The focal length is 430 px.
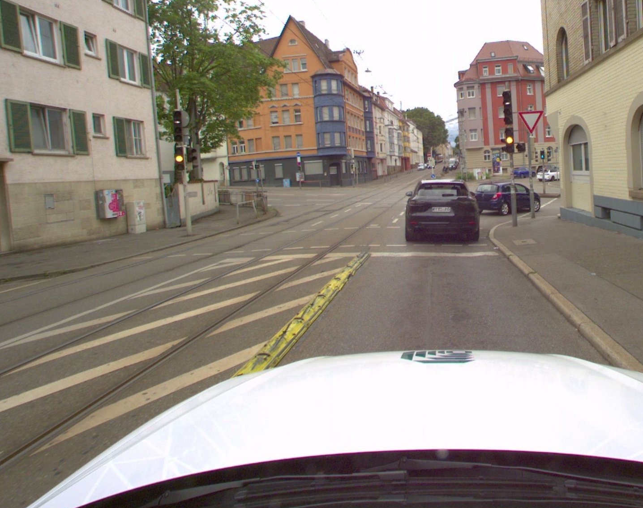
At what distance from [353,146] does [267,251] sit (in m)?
55.0

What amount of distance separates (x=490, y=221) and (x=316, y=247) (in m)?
8.26

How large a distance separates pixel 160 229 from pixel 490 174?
178 ft

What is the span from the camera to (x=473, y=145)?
203 ft

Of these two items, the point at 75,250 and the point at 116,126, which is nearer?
the point at 75,250

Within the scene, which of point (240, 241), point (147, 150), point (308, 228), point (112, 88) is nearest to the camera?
point (240, 241)

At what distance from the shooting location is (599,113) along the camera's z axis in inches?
366

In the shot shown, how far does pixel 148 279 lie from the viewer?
9294 mm

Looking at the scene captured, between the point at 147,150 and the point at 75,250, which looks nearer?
the point at 75,250

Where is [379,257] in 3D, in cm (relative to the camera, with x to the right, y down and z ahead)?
(126, 8, 930)

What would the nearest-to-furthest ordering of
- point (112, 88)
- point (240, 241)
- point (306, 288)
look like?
point (306, 288), point (240, 241), point (112, 88)

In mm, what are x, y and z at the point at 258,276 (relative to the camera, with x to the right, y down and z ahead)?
(-995, 352, 8312)

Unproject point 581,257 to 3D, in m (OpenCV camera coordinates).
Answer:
(4.61, 0.14, 7.01)

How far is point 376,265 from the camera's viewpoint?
845 cm

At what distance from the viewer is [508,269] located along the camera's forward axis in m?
7.24

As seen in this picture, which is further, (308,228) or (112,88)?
(112,88)

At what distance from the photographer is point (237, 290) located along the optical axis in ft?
24.0

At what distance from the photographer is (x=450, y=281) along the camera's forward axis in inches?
264

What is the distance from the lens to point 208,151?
3466cm

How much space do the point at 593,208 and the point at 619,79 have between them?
12.1 feet

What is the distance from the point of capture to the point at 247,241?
14.3m

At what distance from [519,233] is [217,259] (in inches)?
306

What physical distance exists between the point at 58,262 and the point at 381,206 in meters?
14.9
